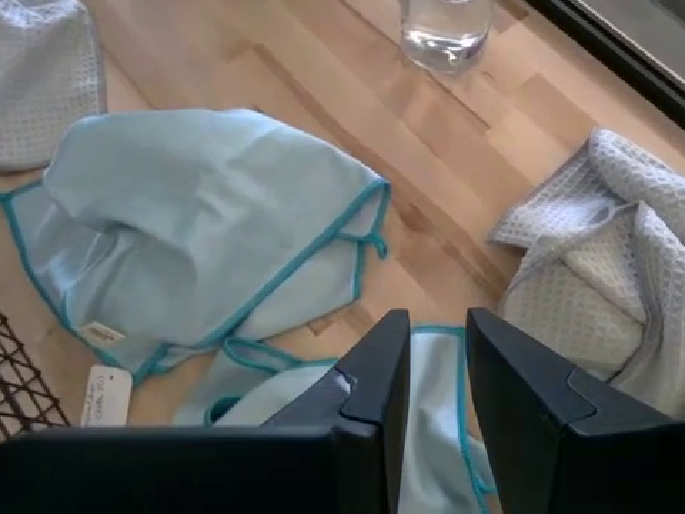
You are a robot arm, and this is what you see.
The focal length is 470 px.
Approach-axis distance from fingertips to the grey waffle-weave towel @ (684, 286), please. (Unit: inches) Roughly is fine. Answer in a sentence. Ignoring sideways offset, the grey waffle-weave towel @ (684, 286) is ahead of the fingertips along the approach axis by 6 in.
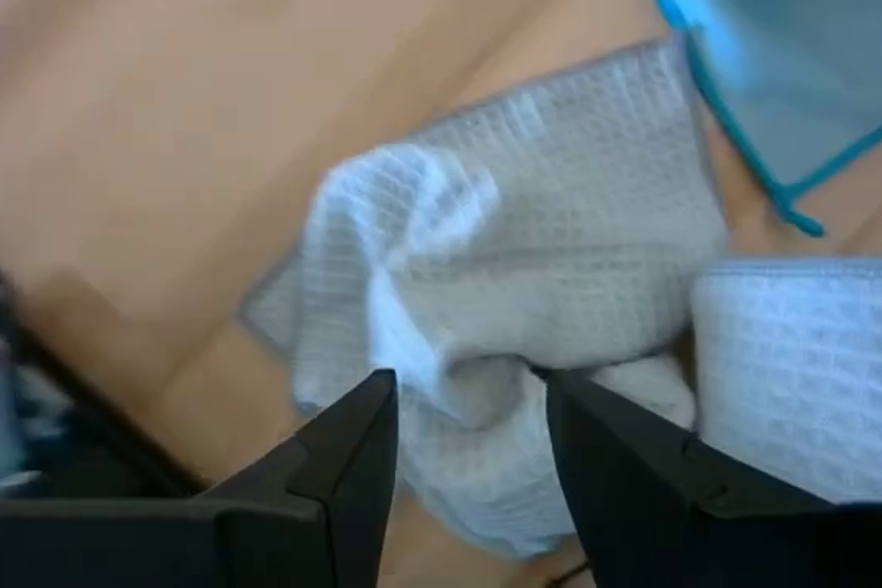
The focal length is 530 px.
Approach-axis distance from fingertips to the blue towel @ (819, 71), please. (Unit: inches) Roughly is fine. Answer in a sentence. Ignoring sideways offset, the blue towel @ (819, 71) is ahead of the fingertips along the approach axis by 7 in.
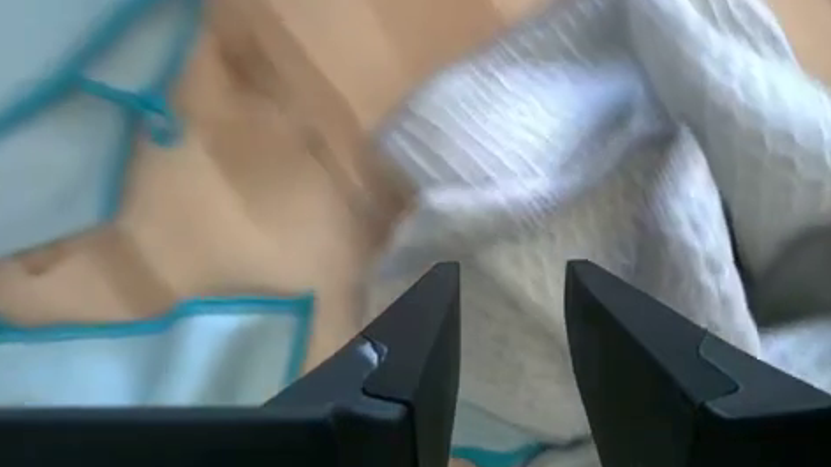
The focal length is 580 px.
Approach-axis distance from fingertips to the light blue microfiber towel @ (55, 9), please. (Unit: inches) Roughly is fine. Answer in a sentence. Ignoring sideways offset, the light blue microfiber towel @ (55, 9) is ahead of the fingertips along the approach axis by 5 in.
